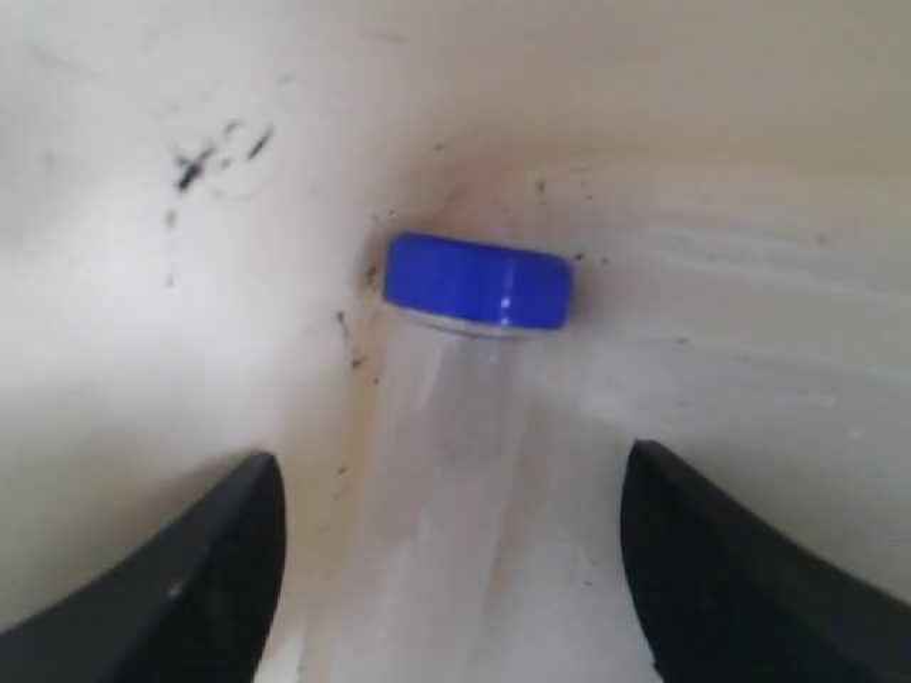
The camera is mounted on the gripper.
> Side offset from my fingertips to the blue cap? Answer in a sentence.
The left/right displacement of the blue cap relative to the tool tip is 0.1 cm left.
